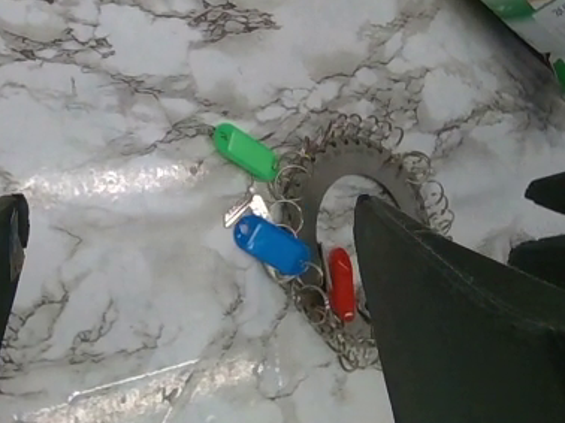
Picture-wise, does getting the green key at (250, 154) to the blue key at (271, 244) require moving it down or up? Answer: down
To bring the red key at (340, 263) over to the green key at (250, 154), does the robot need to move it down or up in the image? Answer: up
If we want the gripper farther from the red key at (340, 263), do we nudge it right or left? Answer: left
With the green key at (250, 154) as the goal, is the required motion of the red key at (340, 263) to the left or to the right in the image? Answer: left
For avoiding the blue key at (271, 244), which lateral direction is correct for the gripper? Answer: left
